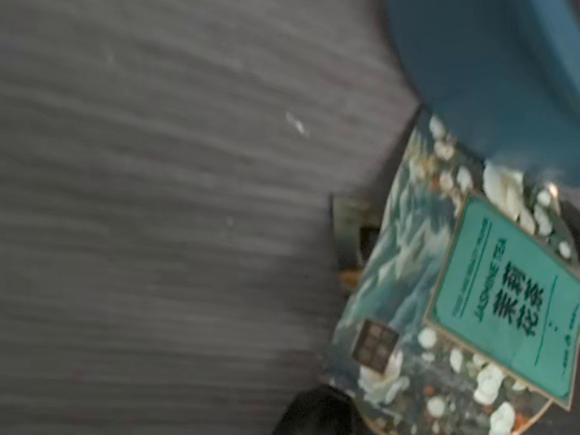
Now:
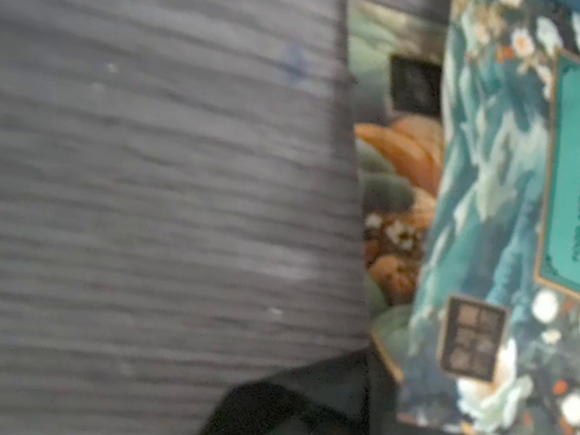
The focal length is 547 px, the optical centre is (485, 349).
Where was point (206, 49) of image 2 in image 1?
[280, 205]
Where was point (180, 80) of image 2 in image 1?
[266, 225]
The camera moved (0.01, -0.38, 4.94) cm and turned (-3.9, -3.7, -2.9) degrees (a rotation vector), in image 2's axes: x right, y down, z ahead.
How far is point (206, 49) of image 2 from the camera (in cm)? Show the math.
Match in image 1: (280, 205)
Lens distortion: small, but non-square pixels can throw off triangulation
Estimated depth: about 6.9 cm
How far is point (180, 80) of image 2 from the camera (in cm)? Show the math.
Match in image 1: (266, 225)
Lens distortion: small, but non-square pixels can throw off triangulation
Estimated depth: about 6.8 cm
